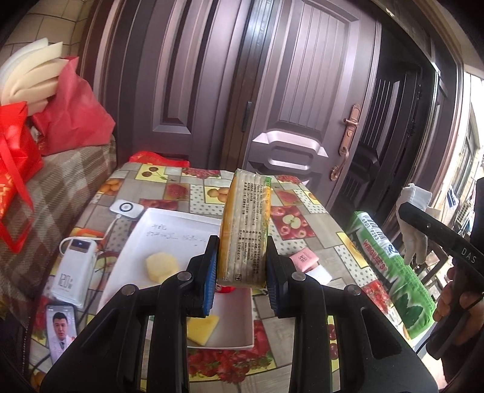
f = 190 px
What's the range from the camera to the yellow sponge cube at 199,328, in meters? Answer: about 0.235 meters
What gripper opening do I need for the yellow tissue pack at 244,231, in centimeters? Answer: about 2.7 centimeters
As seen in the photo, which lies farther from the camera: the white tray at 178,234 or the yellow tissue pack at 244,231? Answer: the white tray
